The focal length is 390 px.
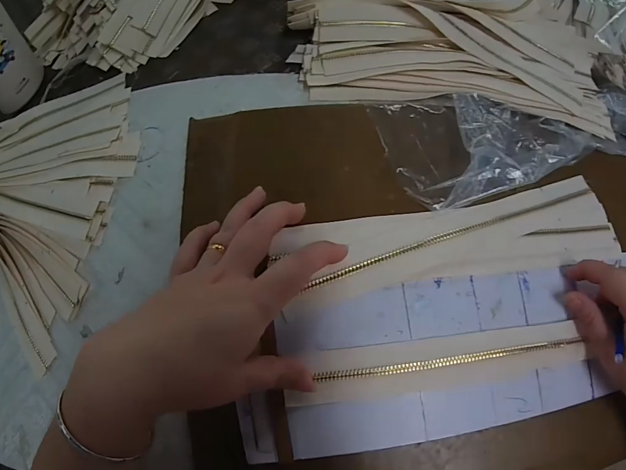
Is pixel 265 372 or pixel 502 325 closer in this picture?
pixel 265 372

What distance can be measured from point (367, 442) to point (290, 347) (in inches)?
3.09

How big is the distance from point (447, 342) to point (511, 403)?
0.211ft

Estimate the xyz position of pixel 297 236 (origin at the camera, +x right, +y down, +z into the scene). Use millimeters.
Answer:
(-10, 1, 262)

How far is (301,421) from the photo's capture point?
22.4 cm

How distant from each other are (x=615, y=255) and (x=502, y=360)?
0.472ft

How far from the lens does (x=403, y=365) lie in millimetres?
233

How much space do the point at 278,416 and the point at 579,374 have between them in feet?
0.716

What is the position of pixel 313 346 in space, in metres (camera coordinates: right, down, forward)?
(-0.001, 0.070, 0.239)

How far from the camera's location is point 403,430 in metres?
0.219

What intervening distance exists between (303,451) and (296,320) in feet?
0.277

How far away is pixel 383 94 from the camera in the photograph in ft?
1.023

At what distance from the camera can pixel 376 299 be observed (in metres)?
0.248

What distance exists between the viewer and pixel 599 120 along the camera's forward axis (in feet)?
0.943

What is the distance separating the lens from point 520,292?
0.809ft

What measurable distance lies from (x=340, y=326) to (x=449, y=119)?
0.623ft

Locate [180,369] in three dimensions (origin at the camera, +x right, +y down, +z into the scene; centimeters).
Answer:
(-6.4, 5.9, 16.6)

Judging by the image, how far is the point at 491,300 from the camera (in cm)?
24.5

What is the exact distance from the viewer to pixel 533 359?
229 millimetres
